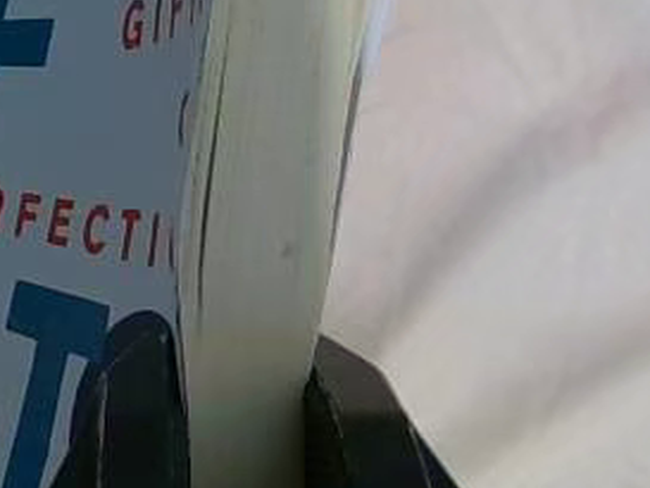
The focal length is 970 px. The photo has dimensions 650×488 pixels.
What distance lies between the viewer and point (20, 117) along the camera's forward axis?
0.147 metres

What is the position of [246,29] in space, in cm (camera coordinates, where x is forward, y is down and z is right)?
(9.1, -2.0, -0.7)

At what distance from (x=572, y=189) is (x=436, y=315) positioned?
0.055 metres

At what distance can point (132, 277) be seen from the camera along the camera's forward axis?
0.125m

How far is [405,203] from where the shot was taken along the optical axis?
25.0 cm

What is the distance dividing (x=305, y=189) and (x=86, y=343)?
51 mm

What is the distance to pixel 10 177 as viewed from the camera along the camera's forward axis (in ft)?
0.479

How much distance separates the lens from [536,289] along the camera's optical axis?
0.269m

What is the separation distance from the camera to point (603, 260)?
0.281m

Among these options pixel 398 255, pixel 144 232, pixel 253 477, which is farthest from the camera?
pixel 398 255

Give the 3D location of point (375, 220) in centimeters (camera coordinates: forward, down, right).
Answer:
(24.6, -0.6, 1.1)

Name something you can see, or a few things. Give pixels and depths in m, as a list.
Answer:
- pages [286, 151]: 0.091 m

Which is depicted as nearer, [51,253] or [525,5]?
[51,253]

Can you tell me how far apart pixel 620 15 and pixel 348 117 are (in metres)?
0.215

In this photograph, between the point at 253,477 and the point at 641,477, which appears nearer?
the point at 253,477

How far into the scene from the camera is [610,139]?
285 mm

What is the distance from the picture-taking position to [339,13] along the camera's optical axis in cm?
9.5
